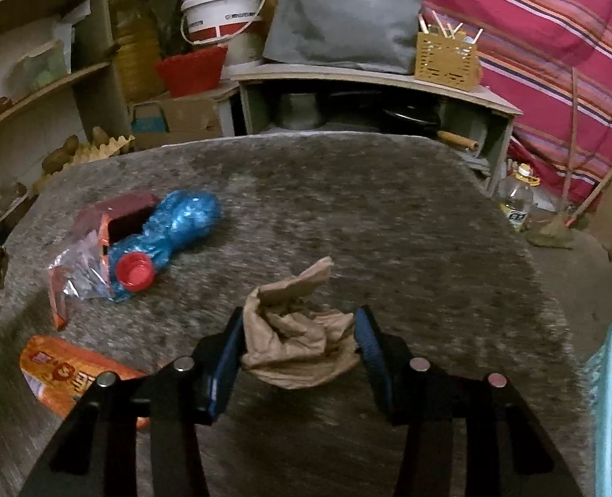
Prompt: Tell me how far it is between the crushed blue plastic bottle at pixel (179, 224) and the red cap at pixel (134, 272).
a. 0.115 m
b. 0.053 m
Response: b. 0.053 m

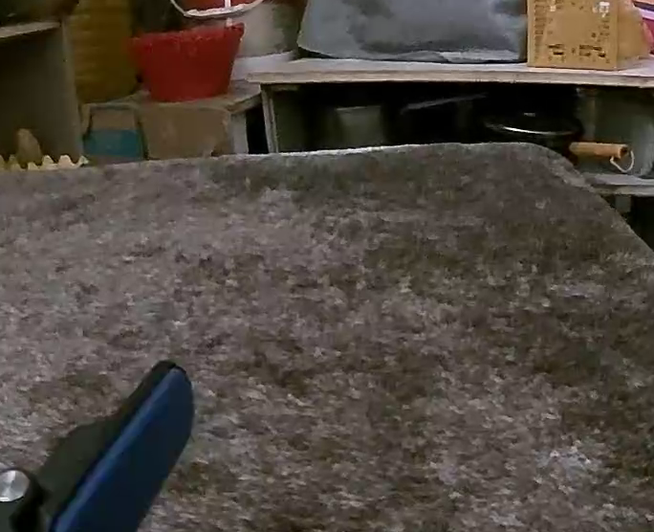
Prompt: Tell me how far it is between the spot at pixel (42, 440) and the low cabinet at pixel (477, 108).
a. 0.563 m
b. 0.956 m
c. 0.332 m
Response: b. 0.956 m

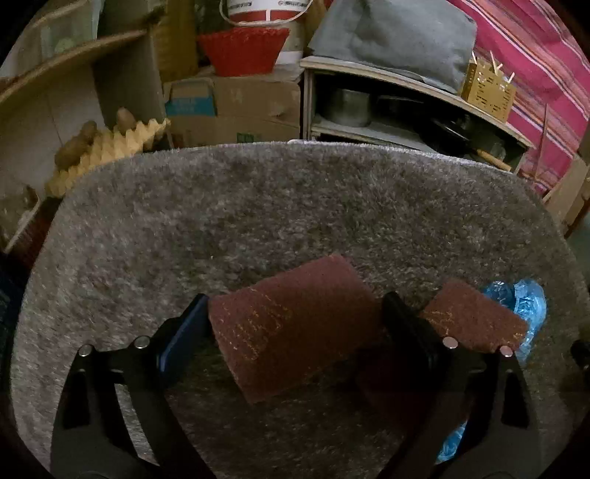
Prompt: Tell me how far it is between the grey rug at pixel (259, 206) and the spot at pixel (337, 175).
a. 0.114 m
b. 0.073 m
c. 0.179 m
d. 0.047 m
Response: b. 0.073 m

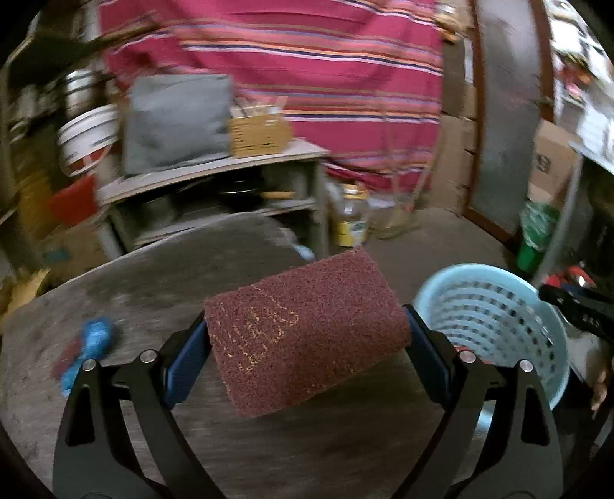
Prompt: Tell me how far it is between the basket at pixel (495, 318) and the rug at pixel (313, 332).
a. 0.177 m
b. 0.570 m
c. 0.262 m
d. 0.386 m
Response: d. 0.386 m

